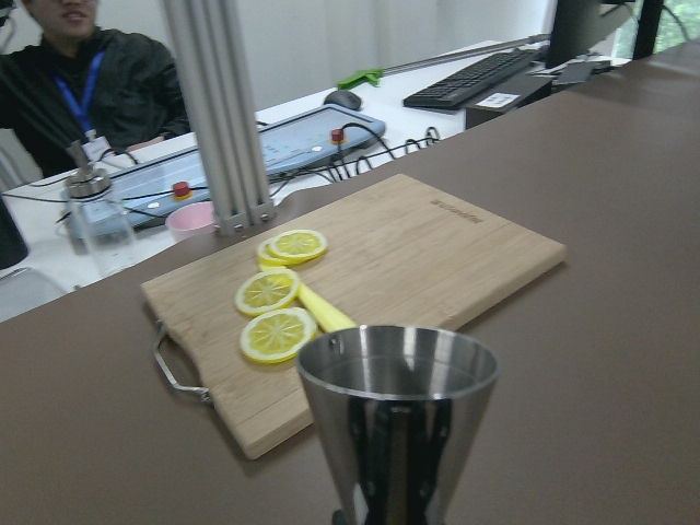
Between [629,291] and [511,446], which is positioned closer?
[511,446]

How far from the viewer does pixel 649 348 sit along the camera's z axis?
1.249 feet

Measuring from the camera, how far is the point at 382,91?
1325mm

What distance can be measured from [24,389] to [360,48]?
8.256ft

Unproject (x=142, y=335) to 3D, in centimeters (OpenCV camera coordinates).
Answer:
(-18.7, 6.3, 45.7)

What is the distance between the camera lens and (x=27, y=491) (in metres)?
0.336

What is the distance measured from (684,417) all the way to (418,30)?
236.3 cm

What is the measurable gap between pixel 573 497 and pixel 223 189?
433 mm

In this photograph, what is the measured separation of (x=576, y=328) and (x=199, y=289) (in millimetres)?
331

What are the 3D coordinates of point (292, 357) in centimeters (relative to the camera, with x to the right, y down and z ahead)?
(-4.4, 6.9, 38.4)

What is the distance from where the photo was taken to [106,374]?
0.419m

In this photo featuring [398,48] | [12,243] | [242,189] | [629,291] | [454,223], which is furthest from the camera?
[398,48]

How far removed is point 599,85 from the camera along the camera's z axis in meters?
0.887

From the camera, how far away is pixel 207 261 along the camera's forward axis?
0.516 m

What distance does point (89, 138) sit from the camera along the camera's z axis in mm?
1325

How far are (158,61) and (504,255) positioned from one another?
129.8 cm

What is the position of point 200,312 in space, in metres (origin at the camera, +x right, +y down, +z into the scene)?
(-0.132, 0.041, 0.448)

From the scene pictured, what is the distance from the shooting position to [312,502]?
1.013ft

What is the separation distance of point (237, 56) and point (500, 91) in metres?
0.683

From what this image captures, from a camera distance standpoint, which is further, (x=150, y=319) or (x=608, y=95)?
(x=608, y=95)

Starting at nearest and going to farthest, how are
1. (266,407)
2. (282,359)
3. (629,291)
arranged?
(266,407) → (282,359) → (629,291)

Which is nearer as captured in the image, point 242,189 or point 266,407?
point 266,407

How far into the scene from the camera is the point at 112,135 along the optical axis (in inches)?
53.51
